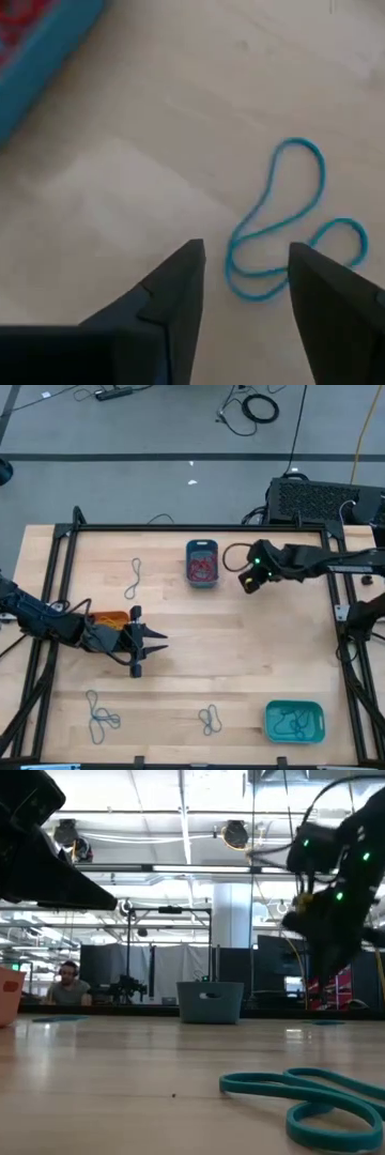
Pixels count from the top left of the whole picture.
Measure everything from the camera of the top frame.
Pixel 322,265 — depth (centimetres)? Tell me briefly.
Pixel 322,265 lies at roughly 8 cm from the camera.
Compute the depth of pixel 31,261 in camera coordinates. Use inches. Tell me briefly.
Pixel 31,261 sits 7 in from the camera.
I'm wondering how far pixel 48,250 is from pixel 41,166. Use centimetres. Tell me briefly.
The distance from pixel 41,166 to pixel 48,250 is 4 cm.
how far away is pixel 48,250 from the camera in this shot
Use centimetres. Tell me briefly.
Pixel 48,250 is at a depth of 18 cm.
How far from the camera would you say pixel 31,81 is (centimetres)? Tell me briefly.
The camera is separated from pixel 31,81 by 17 cm.
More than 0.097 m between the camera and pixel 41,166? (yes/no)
yes
